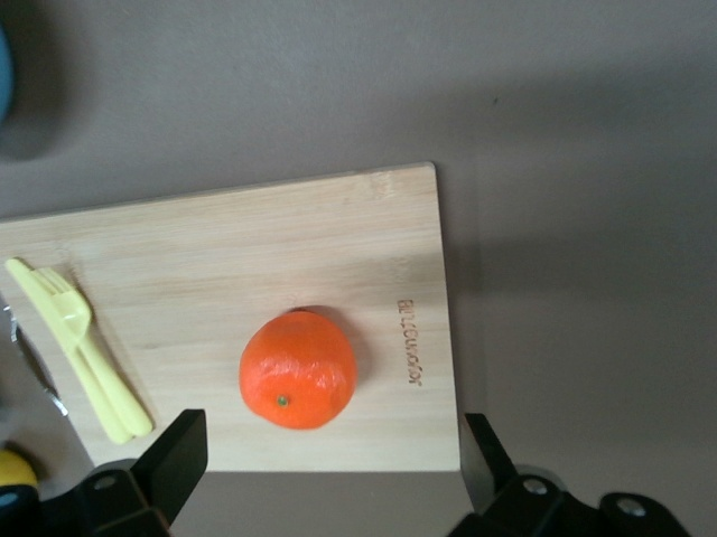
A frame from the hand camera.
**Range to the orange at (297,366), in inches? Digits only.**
10.1

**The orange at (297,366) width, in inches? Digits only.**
2.9

